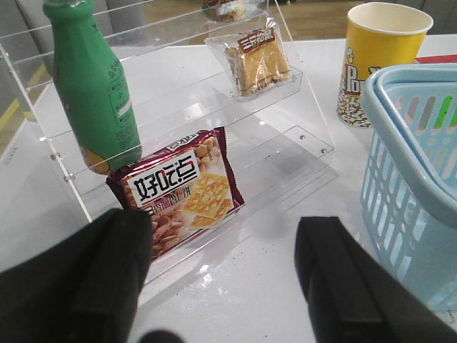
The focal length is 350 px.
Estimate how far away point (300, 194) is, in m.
0.504
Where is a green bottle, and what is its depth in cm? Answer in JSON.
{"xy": [89, 78], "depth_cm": 32.1}
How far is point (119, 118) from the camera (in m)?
0.359
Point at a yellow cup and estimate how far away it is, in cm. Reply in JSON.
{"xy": [386, 32], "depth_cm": 48.8}
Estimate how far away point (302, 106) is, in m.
0.671
